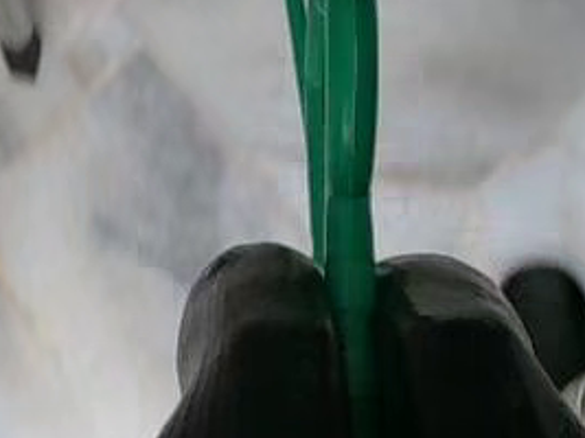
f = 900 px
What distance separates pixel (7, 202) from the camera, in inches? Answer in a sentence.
Pixel (7, 202) is at a depth of 25.2 in.
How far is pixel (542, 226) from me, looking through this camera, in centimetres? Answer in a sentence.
From the viewpoint of this photo, pixel (542, 226) is 58.3 cm away.
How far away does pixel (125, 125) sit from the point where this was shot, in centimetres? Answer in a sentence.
Along the camera's viewing axis, pixel (125, 125) is 62.2 cm out.
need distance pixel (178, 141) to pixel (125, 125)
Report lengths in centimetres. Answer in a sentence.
As the crow flies, pixel (178, 141) to pixel (125, 125) is 4.0 cm.
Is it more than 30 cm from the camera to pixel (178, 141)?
yes
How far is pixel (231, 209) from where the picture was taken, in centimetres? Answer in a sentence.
In this image, the depth of pixel (231, 209) is roughly 61.2 cm.
